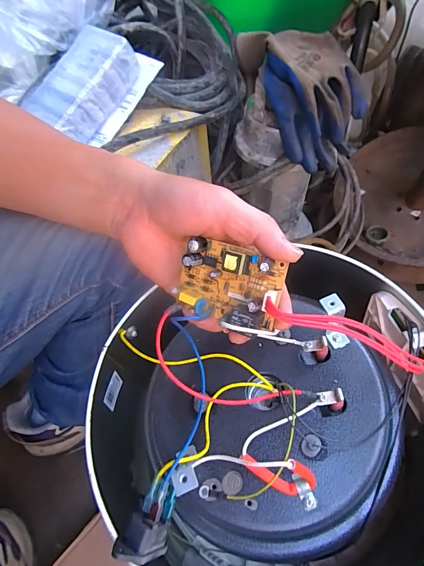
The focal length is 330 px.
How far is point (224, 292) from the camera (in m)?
0.212
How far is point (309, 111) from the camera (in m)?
0.401
